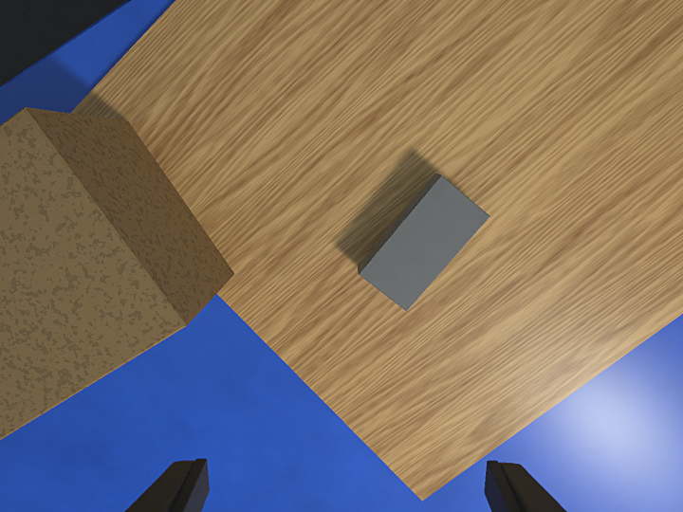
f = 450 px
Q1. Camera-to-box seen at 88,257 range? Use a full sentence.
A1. The camera sees the box seen at 88,257 at a depth of 0.176m.

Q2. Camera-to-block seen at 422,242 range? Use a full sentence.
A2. The camera sees the block seen at 422,242 at a depth of 0.238m.

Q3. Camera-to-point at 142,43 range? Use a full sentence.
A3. The camera sees the point at 142,43 at a depth of 0.234m.

